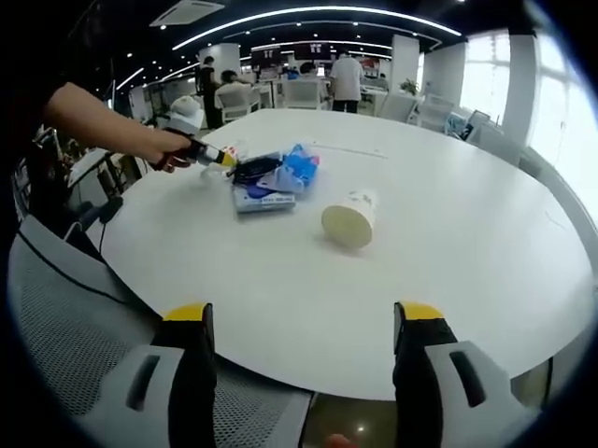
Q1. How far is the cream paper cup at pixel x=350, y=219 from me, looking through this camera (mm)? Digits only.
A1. 256

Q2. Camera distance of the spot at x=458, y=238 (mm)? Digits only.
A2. 280

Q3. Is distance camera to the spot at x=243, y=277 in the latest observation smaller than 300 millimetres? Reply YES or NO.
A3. YES.

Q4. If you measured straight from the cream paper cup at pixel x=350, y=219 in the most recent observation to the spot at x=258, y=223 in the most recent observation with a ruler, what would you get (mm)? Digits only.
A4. 153

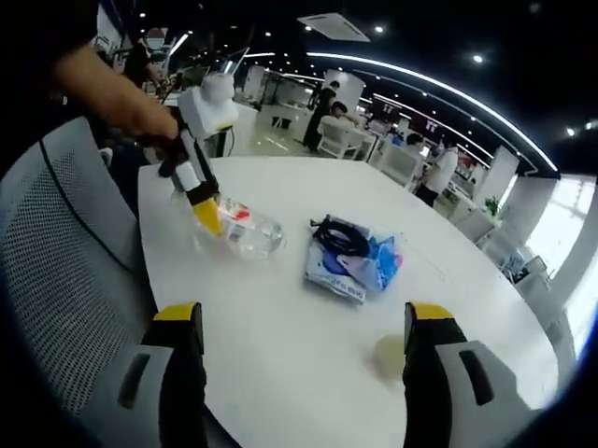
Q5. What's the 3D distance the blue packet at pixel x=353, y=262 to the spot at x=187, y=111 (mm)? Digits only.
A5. 333

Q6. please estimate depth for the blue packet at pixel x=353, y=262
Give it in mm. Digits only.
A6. 325

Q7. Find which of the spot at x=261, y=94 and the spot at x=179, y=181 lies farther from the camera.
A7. spot at x=261, y=94

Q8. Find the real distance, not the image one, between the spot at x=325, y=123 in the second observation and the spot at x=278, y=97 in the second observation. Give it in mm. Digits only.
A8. 3539

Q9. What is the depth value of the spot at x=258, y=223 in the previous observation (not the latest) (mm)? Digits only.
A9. 323

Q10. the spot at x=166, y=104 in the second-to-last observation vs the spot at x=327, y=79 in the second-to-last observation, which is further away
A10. spot at x=166, y=104 in the second-to-last observation

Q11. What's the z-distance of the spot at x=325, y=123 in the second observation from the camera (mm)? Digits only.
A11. 2886

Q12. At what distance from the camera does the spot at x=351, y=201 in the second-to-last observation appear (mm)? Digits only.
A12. 261

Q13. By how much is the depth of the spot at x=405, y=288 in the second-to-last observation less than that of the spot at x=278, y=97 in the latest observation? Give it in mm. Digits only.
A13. 5100

